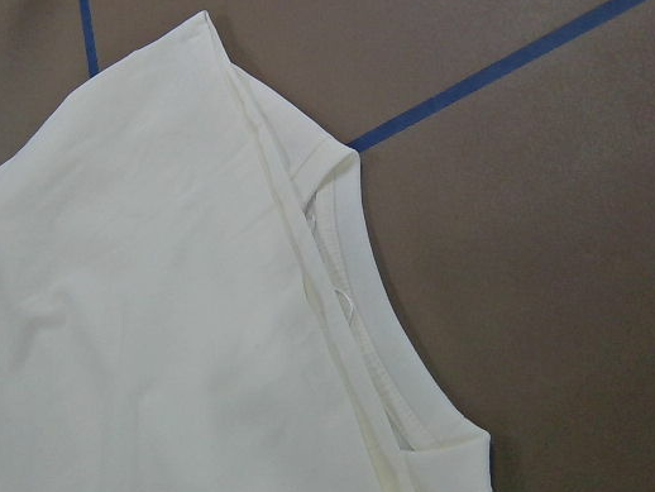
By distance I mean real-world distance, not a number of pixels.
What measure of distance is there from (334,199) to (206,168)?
0.329 feet

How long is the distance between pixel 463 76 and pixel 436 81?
0.59 inches

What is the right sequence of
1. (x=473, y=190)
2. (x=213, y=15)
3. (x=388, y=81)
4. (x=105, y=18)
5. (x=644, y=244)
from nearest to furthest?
(x=644, y=244), (x=473, y=190), (x=388, y=81), (x=213, y=15), (x=105, y=18)

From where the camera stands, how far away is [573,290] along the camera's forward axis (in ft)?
0.88

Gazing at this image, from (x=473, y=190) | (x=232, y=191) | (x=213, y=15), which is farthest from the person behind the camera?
(x=213, y=15)

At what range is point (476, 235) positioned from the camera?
0.29 meters

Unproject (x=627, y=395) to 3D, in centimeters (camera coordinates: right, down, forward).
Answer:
(12.6, 6.3, 24.8)

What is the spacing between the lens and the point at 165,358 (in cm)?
35.5

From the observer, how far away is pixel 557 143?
0.29m

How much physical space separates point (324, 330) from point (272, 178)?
0.10 metres

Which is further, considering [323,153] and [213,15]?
[213,15]

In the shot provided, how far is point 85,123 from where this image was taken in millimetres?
455

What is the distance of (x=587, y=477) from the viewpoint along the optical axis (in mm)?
247

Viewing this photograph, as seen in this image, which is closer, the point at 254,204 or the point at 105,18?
the point at 254,204

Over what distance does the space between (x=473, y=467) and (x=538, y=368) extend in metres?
0.05

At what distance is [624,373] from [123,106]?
37.5 centimetres

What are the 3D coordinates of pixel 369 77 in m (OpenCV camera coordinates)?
(0.026, -0.101, 0.350)

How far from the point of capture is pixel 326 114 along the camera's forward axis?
0.36m

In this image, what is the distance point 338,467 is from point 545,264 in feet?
0.46

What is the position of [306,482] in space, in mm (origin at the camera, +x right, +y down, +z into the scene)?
(-10, 118, 296)

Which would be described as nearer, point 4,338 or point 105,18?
point 4,338

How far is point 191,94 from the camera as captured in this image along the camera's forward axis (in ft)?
1.34

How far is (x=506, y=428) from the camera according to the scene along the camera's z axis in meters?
0.27
